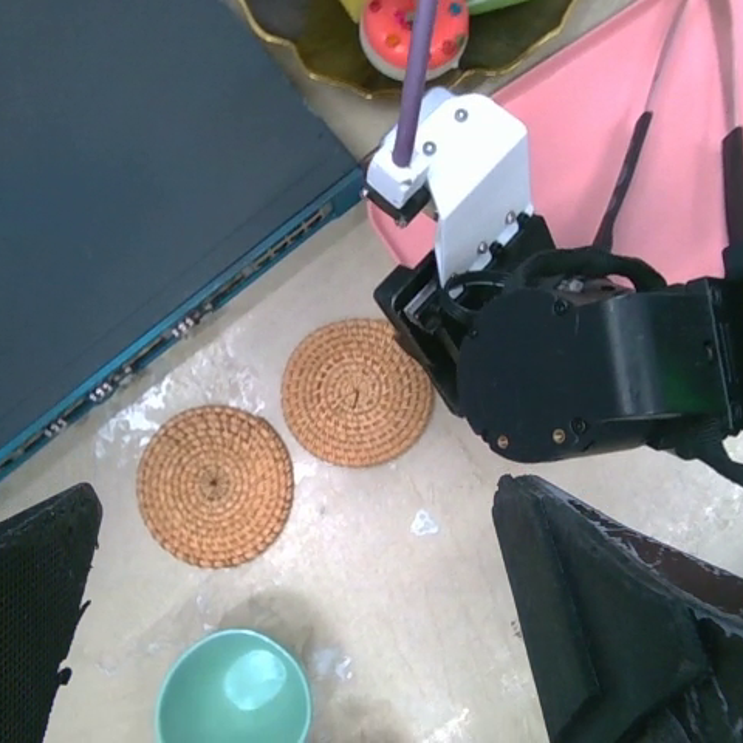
1. If this photo were mirrored by mistake, on which side of the red donut near [384, 47] would the teal cup near [234, 692] appear, left or right?
right
2. Were the red donut near [384, 47] swapped with the teal cup near [234, 692], would the red donut near [384, 47] move toward the left side of the frame?
yes
